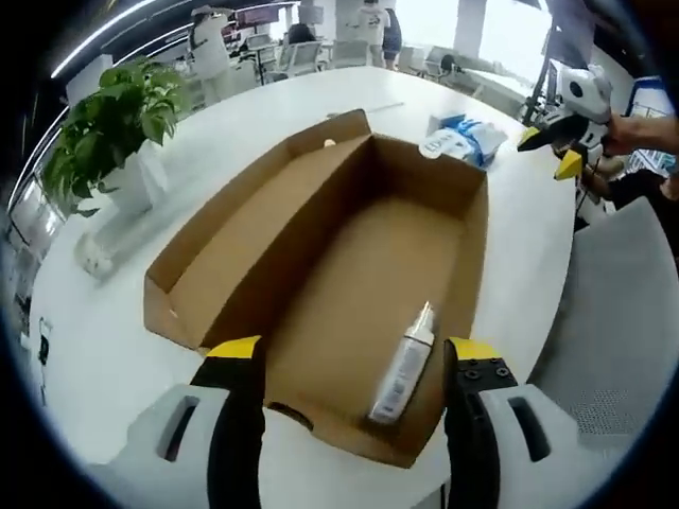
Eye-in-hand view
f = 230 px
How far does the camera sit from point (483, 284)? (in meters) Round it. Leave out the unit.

0.24

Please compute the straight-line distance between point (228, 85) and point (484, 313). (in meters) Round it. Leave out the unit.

3.26

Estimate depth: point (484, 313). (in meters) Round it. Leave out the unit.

0.22

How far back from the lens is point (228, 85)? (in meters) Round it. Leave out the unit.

2.01

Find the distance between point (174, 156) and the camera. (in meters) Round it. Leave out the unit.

0.43

